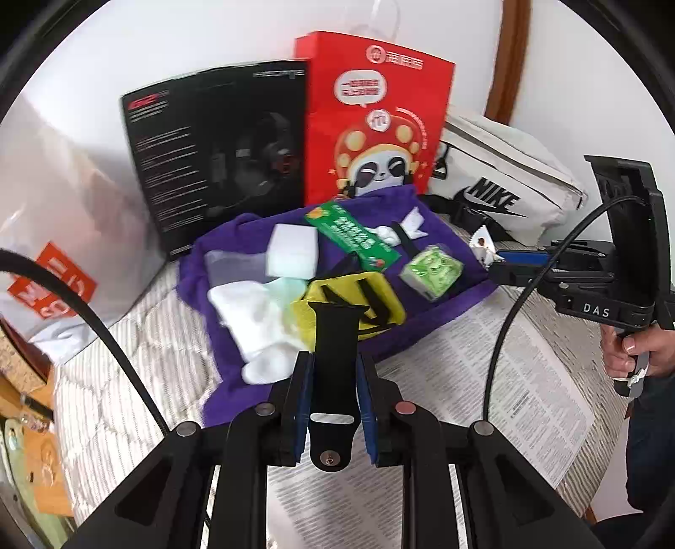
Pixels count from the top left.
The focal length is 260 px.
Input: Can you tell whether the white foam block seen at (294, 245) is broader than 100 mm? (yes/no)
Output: no
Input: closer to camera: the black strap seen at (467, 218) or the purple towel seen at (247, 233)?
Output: The purple towel, it seems.
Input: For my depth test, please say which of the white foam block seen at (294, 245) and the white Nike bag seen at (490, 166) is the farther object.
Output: I'd go with the white Nike bag.
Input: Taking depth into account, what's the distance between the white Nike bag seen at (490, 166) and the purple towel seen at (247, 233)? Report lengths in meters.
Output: Around 0.408 m.
